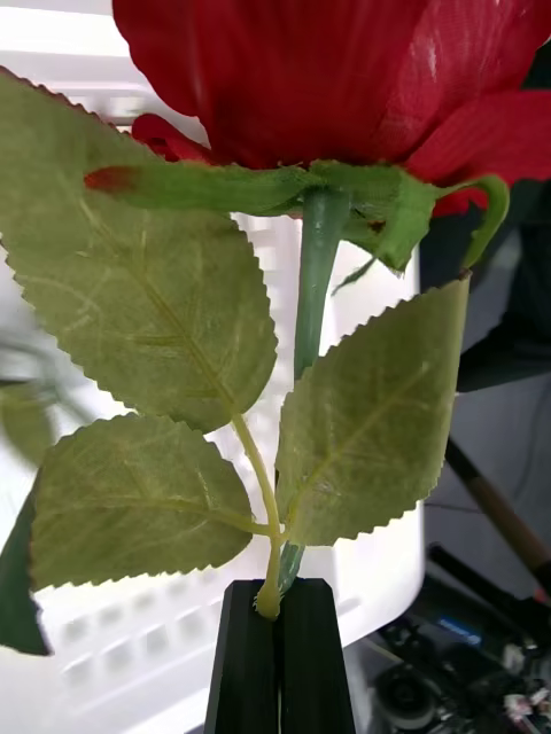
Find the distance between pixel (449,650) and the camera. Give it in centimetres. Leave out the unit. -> 65.6
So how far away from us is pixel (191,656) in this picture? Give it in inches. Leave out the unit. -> 15.9
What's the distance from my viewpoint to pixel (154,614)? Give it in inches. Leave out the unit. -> 13.4
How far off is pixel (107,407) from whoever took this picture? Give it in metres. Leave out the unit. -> 0.312
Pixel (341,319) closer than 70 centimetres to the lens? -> yes
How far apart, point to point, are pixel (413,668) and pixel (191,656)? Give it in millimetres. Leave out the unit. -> 405
